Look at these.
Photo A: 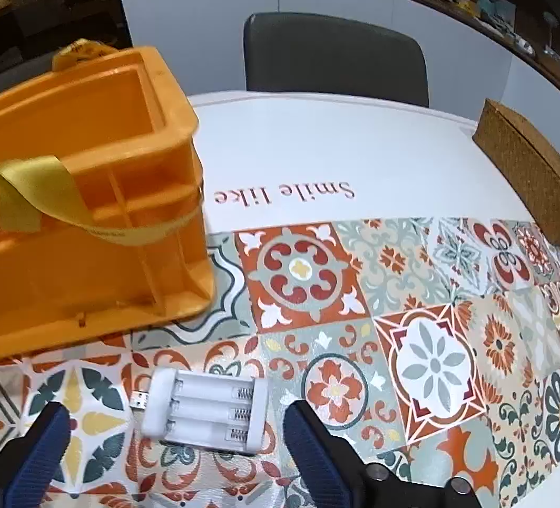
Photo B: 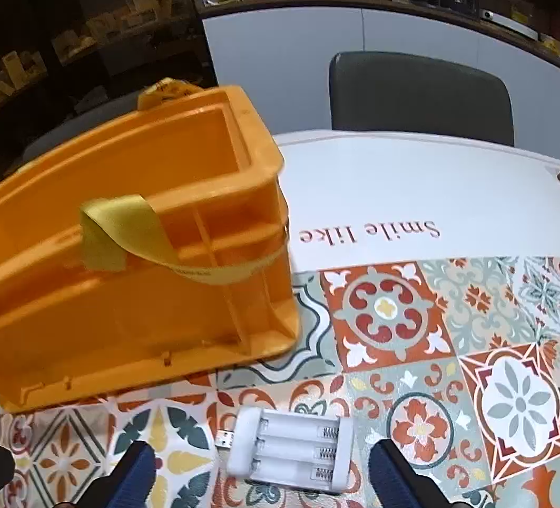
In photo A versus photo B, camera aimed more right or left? right
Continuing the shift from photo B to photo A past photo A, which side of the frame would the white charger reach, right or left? left
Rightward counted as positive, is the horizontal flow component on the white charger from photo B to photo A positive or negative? negative
